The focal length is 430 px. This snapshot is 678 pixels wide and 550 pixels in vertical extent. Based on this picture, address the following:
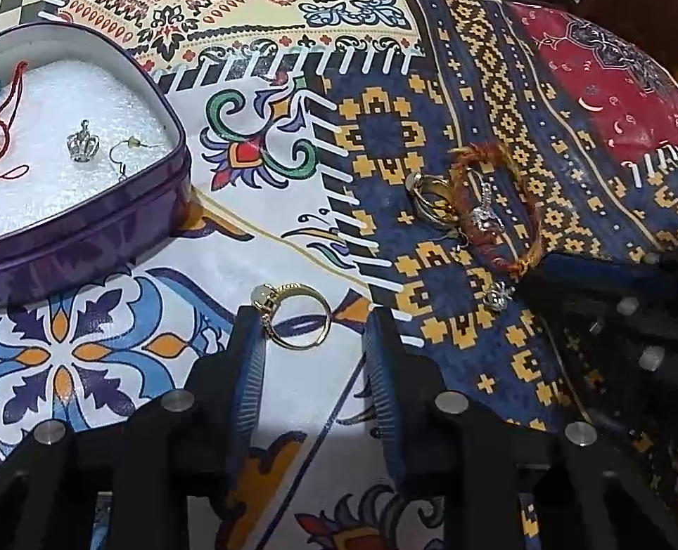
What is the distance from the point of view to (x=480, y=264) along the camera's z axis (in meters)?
0.160

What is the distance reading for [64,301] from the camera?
110 mm

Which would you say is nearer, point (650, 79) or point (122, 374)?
point (122, 374)

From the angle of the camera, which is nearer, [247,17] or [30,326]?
[30,326]

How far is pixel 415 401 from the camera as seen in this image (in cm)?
8.5

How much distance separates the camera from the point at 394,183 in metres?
0.171

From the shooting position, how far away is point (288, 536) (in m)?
0.097

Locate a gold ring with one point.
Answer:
(295, 315)

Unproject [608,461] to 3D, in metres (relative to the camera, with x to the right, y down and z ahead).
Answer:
(0.049, 0.036, 0.062)

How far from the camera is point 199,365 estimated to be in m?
0.096

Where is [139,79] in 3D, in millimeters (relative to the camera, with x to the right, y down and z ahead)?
(-64, -61, 117)

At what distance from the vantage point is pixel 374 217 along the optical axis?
0.163 m

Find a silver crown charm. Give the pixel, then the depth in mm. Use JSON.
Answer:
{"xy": [79, 143], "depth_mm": 111}

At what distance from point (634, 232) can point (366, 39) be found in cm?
15.0

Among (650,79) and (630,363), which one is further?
(650,79)

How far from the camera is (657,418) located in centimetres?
8.5

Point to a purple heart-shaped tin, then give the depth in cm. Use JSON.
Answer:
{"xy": [49, 245], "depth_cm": 9.3}

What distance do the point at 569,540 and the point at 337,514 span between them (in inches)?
2.61

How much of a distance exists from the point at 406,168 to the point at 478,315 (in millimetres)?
68

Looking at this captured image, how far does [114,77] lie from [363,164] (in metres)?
0.100
